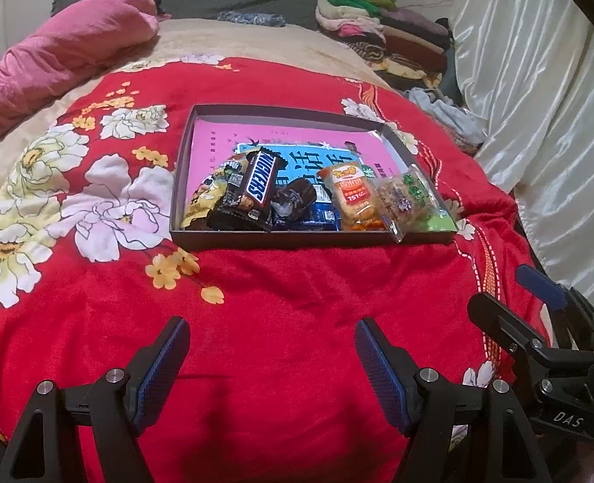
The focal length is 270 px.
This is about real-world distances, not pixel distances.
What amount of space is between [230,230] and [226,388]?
116mm

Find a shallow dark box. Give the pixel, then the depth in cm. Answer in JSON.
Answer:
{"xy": [280, 241], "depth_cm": 21.7}

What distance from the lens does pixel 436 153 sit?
44.1cm

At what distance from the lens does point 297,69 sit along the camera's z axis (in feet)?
1.924

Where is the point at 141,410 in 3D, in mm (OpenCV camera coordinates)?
(-45, 49, 57)

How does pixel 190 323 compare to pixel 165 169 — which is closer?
pixel 190 323

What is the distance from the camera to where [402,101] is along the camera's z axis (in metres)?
0.627

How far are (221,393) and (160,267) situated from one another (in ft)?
0.346

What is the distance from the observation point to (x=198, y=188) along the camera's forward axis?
0.752 feet

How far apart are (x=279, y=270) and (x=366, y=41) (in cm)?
171.5

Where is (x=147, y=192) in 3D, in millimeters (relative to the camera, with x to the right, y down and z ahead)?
(-149, -51, 237)

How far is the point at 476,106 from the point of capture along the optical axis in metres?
1.318

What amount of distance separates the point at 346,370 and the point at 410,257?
5.21 inches

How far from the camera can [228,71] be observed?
0.487 m

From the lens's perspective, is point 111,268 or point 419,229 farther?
point 419,229

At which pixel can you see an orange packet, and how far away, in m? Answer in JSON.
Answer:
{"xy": [356, 195], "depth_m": 0.260}

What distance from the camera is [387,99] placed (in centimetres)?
60.3

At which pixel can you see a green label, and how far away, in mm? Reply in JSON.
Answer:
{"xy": [408, 199], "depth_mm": 228}

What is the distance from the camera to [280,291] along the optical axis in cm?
21.3

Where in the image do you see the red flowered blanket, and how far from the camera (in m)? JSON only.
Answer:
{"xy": [280, 299], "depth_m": 0.211}

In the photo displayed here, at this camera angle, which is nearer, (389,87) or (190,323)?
(190,323)
